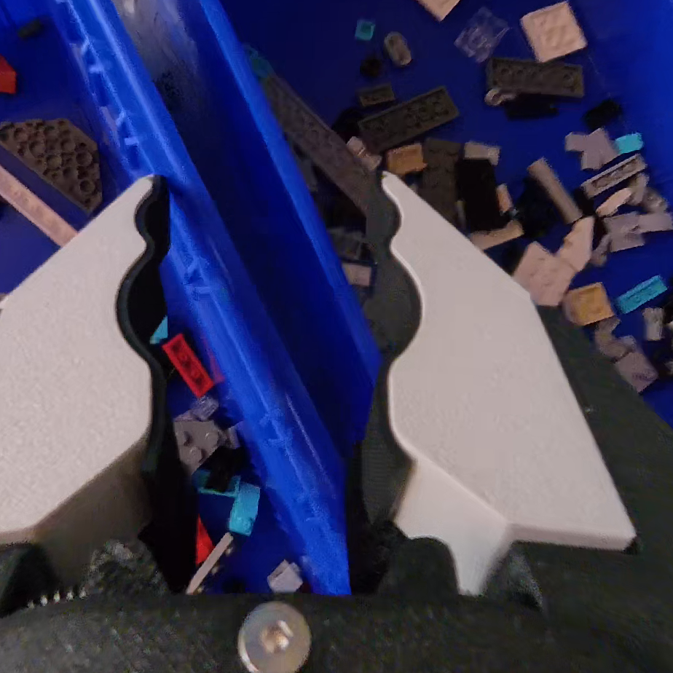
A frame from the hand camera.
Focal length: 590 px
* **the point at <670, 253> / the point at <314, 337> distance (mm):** 206
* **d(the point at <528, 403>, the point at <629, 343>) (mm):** 223
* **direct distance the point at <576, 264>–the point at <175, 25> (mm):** 198
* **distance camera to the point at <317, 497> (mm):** 154
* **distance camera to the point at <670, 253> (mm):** 294
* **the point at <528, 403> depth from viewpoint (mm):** 82
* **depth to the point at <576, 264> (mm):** 272
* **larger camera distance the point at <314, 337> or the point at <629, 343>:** point at <629, 343>
